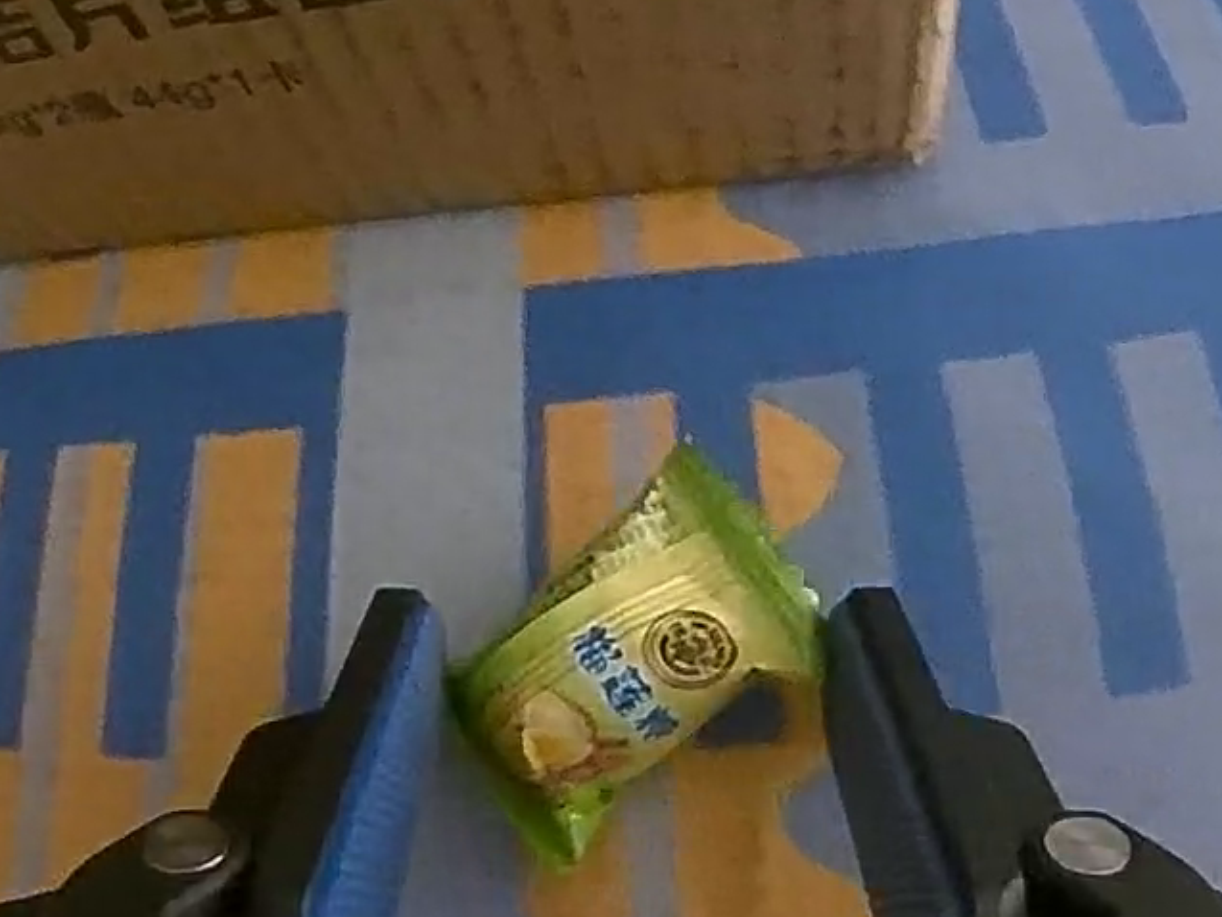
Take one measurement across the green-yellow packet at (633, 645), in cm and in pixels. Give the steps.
True size ~ 3.9 cm
Edges: (482, 760), (774, 539)
Apparent size = sqrt((774 - 482)**2 + (760 - 539)**2) = 366 px
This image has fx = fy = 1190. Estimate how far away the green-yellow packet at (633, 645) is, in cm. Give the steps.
Depth = focal length * true size / apparent size = 1190 * 3.9 / 366 = 12.7 cm
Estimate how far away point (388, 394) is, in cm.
15.4
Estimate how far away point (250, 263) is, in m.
0.169
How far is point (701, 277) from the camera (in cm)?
15.7
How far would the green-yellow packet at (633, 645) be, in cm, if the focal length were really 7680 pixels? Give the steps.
Depth = focal length * true size / apparent size = 7680 * 3.9 / 366 = 81.8 cm
